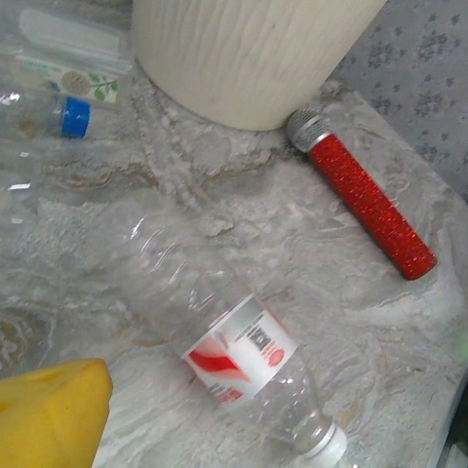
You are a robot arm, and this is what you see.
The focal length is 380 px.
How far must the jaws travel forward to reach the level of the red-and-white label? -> 4.6 inches.
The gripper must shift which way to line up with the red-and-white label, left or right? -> Left.
